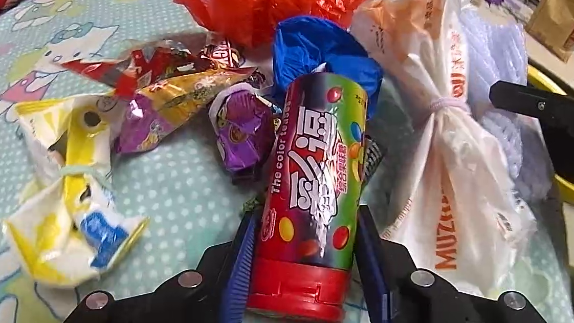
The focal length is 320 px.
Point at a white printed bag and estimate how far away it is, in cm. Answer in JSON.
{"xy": [450, 147], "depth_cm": 12.0}
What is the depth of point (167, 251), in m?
0.118
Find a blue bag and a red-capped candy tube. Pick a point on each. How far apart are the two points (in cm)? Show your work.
Blue bag: at (323, 50), depth ≈ 16.1 cm
Red-capped candy tube: at (317, 168), depth ≈ 10.4 cm
Offset in the image plane ≈ 5.8 cm
Depth offset = 16.1 - 10.4 = 5.7 cm
Distance = √(offset in the image plane² + depth offset²) = √(5.8² + 5.7²) = 8.1 cm
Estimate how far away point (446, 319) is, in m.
0.060
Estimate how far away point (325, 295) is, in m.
0.092
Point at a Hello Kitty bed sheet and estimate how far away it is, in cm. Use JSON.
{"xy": [180, 189], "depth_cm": 13.8}
